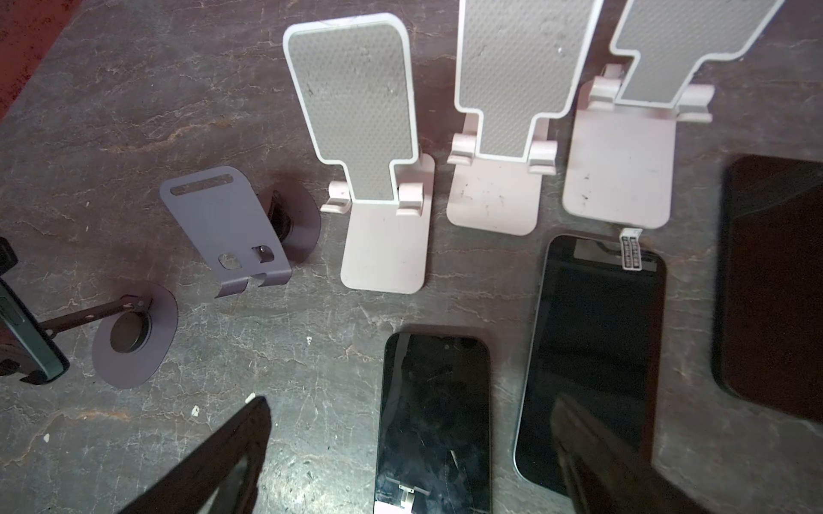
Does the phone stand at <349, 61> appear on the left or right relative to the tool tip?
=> left
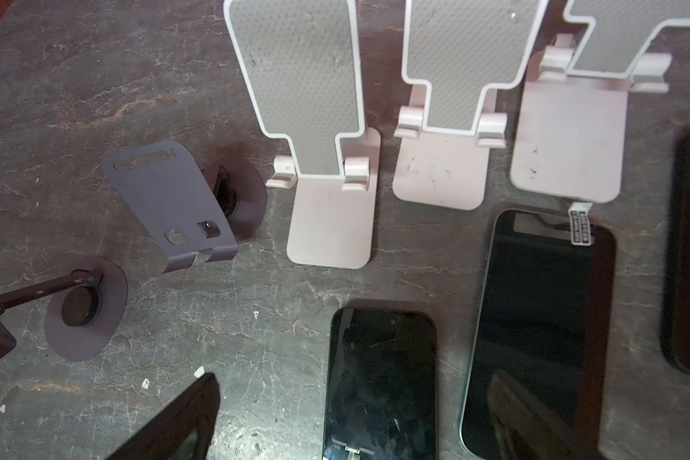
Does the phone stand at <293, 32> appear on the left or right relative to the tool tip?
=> left
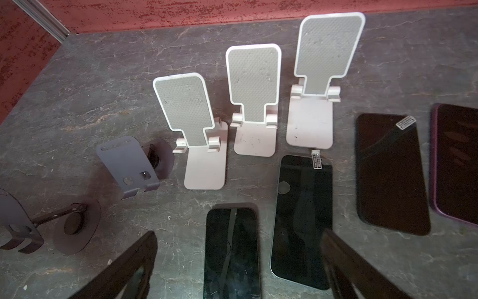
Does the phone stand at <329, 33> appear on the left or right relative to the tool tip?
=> right
